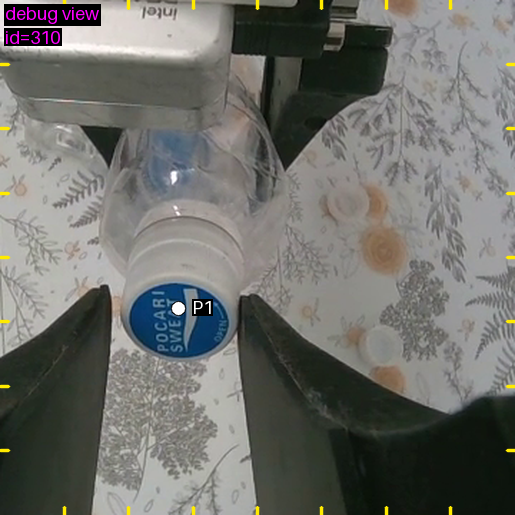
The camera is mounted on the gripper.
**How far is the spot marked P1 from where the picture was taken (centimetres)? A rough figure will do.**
14 centimeters

